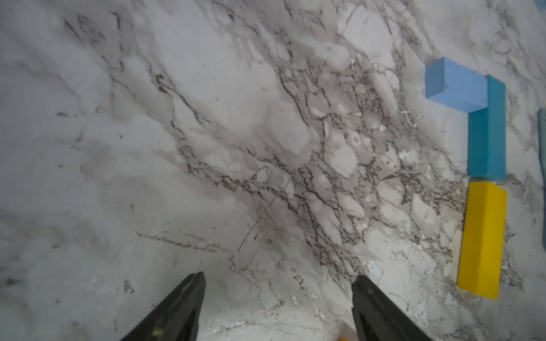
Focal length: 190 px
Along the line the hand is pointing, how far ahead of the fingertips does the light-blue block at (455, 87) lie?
11.0 centimetres

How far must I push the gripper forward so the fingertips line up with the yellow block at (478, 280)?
4.1 centimetres

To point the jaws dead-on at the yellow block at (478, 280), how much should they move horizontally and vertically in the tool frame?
Right by 16.7 centimetres, down by 5.6 centimetres

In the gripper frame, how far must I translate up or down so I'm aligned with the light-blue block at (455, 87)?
Up by 7.7 centimetres

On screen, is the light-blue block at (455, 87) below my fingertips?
No

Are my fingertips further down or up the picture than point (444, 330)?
Up

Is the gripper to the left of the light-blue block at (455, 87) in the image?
Yes

